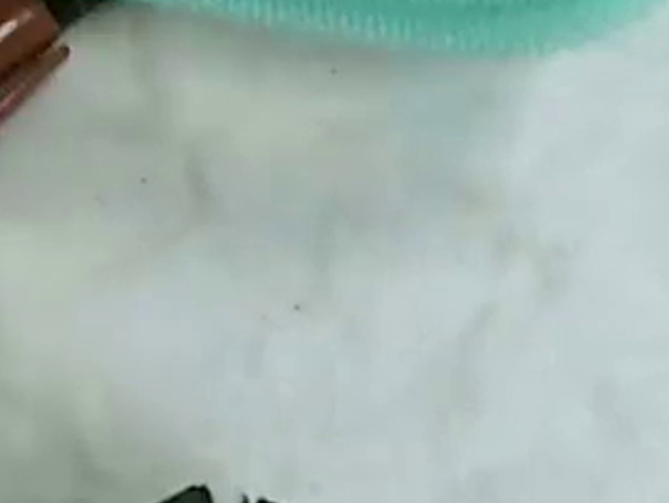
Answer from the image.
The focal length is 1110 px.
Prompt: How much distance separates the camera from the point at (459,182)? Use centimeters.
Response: approximately 16.7 centimetres

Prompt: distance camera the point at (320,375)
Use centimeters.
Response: approximately 15.5 centimetres

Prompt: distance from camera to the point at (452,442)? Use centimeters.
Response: approximately 15.3 centimetres

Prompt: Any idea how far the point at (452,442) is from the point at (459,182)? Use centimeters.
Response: approximately 3.9 centimetres

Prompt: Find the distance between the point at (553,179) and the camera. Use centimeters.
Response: approximately 16.8 centimetres

